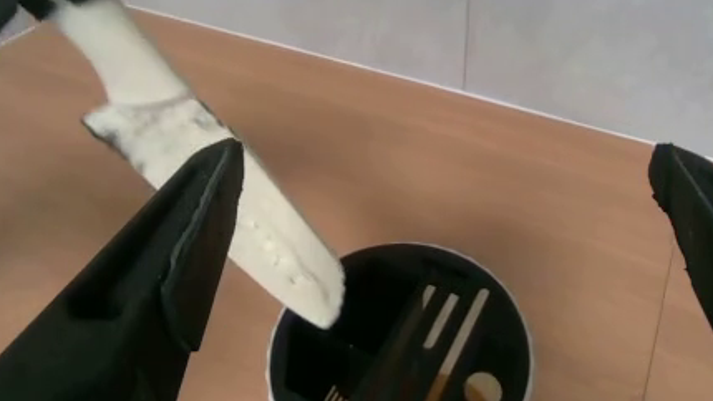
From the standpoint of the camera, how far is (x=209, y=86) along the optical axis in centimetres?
89.7

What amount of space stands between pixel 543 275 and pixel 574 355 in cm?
9.5

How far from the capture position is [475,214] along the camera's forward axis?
2.143 feet

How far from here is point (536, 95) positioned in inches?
29.02

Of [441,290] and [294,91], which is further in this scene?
[294,91]

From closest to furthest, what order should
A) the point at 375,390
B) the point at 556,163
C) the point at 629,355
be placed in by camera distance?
1. the point at 375,390
2. the point at 629,355
3. the point at 556,163

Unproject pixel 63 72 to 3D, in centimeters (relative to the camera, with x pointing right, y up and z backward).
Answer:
(-52.5, 23.4, -102.0)

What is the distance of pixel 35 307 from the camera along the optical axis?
2.065ft

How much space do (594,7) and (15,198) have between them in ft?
2.594

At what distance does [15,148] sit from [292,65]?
1.418 ft

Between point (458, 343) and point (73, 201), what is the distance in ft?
2.059

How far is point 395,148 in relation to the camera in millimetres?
757

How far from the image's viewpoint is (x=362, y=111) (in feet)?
2.693

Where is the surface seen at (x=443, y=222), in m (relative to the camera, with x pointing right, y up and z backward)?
(0.107, -0.027, -0.650)

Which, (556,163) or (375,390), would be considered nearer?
(375,390)

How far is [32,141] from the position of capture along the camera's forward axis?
867 mm

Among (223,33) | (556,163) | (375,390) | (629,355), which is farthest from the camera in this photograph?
(223,33)

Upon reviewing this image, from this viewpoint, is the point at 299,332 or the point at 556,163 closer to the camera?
the point at 299,332

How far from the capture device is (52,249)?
27.22 inches

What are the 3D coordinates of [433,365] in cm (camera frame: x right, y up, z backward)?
(4.3, -8.9, -29.6)

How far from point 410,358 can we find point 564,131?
0.519m

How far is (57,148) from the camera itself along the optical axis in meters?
0.848

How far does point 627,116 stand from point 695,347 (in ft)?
1.044
